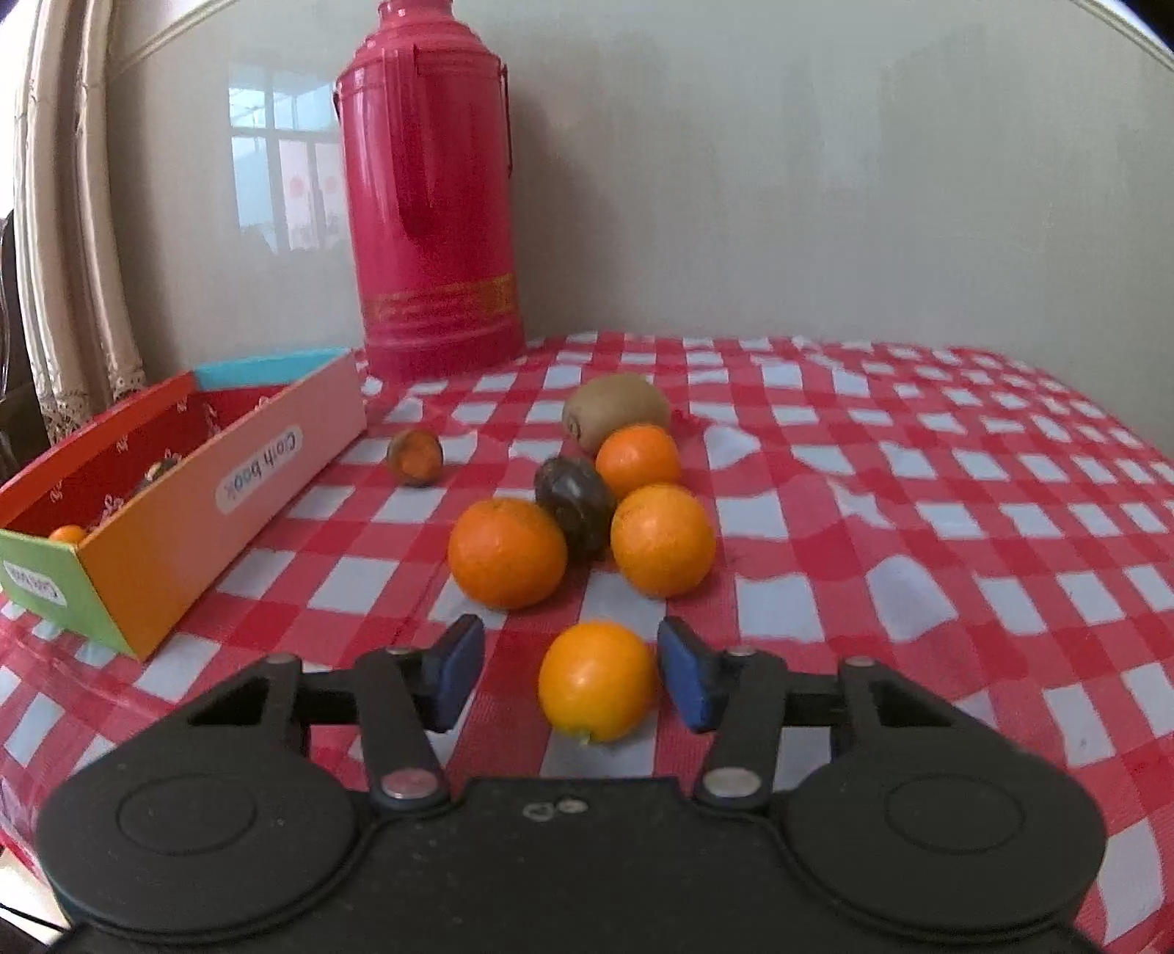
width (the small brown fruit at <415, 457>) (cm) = 3.0
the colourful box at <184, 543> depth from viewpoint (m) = 0.193
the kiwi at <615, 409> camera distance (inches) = 10.8
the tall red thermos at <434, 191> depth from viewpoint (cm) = 36.2
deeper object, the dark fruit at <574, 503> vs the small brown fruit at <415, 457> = small brown fruit
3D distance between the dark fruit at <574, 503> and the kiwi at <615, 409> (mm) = 92
